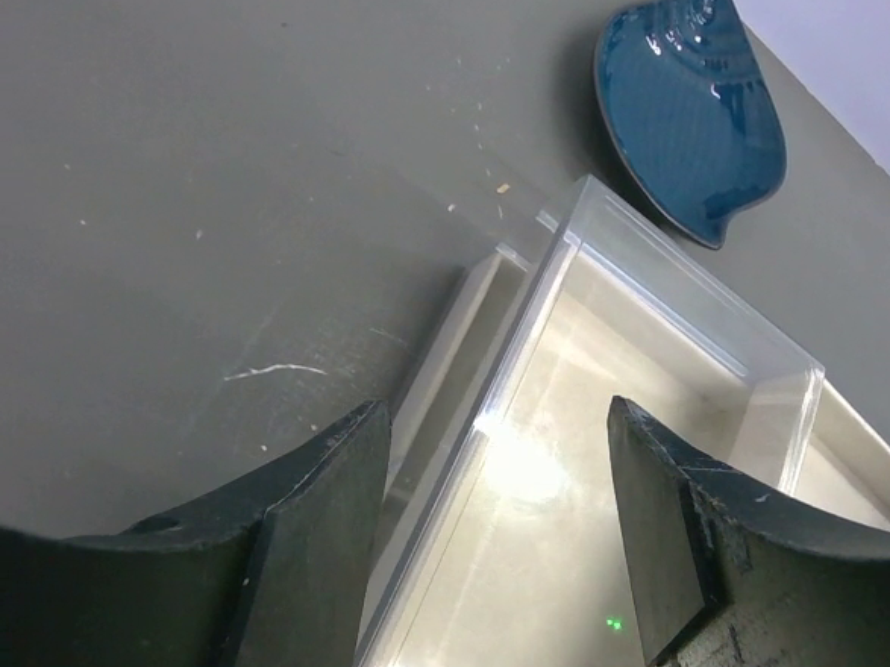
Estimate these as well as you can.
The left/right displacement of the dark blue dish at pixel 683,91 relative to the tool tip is 12 centimetres right.
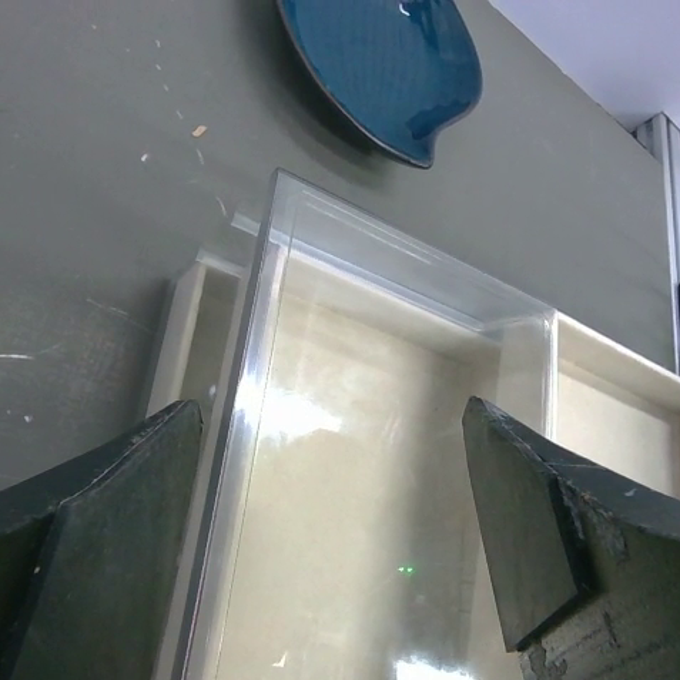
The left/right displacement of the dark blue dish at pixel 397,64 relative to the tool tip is 4 centimetres right.
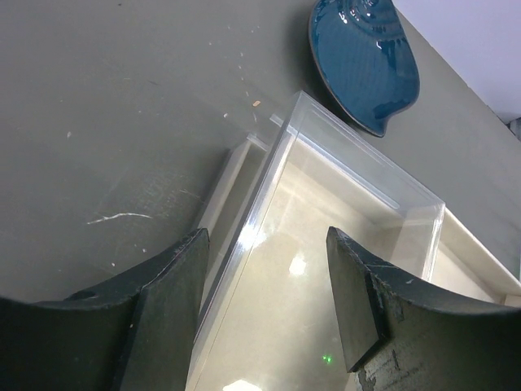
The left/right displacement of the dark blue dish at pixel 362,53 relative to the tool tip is 11 centimetres right.
